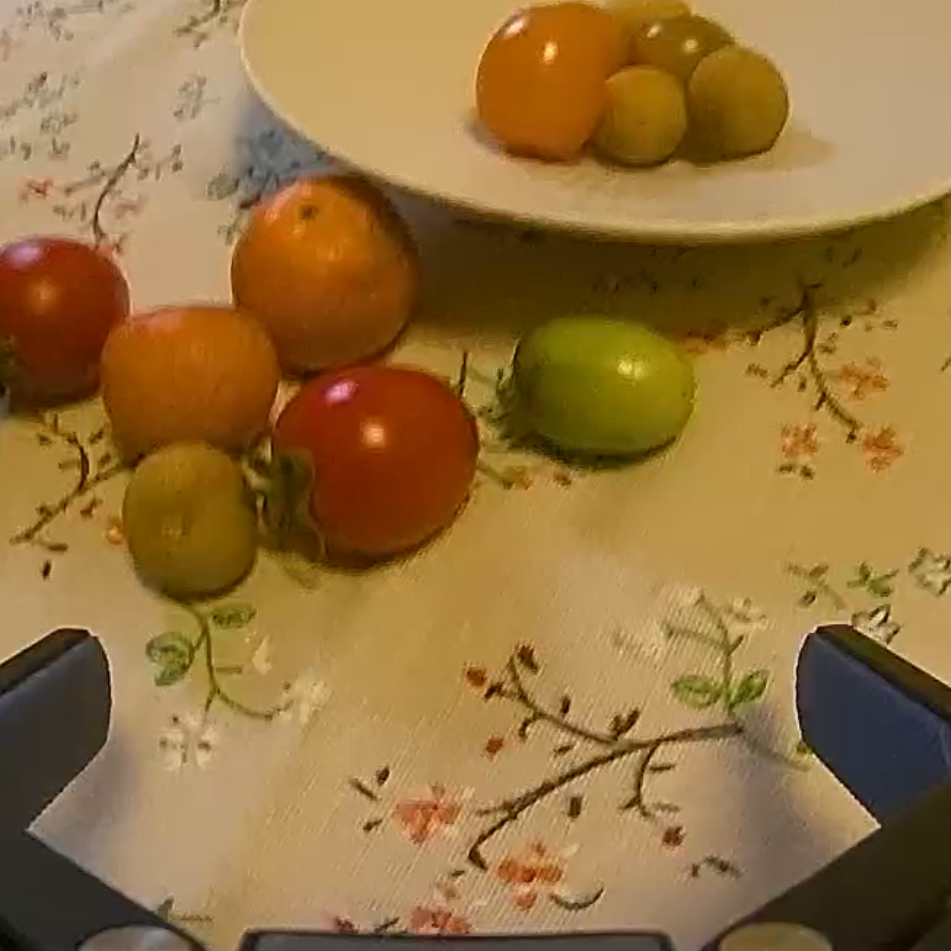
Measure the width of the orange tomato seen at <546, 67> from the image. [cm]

About 3.2 cm, judging by the image.

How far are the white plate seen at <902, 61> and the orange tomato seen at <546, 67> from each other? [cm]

Best guess: 10.6 cm.

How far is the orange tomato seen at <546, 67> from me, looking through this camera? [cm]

25.6 cm from the camera.

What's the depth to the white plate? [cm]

Maybe 27.6 cm.

